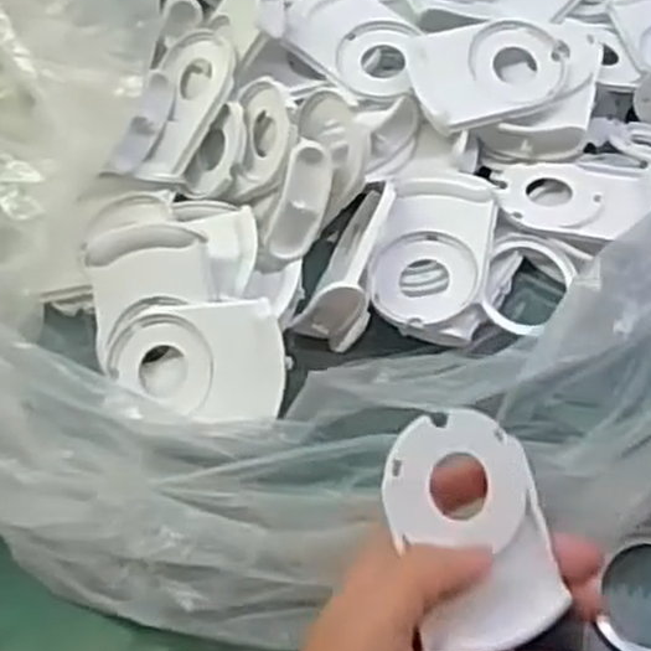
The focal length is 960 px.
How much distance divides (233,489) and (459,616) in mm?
122

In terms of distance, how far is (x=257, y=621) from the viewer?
1.249ft

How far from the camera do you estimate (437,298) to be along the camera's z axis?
1.462ft

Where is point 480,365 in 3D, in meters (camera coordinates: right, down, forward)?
(0.067, 0.017, 0.412)

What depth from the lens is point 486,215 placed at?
459mm

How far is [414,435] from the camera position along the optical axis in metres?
0.35

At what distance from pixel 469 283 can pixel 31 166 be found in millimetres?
207

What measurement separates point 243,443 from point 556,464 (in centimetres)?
12.9

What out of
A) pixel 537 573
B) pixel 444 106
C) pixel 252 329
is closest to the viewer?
pixel 537 573

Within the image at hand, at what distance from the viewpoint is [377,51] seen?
0.51 metres

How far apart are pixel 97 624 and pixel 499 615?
0.17m

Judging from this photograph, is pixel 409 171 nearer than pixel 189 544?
No

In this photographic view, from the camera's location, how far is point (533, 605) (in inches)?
13.30

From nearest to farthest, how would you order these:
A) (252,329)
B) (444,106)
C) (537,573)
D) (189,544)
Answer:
(537,573), (189,544), (252,329), (444,106)

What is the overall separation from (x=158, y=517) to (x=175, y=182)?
0.618 ft

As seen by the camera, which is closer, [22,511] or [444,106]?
[22,511]

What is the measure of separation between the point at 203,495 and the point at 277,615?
6.0 cm

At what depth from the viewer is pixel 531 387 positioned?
1.261ft

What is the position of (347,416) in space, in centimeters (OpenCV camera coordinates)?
(1.0, 3.8, 41.7)

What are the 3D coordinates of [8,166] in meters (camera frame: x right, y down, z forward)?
(-0.144, -0.073, 0.447)

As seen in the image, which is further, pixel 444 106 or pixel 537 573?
pixel 444 106

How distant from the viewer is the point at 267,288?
1.547ft

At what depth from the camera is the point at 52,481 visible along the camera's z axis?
0.40 metres
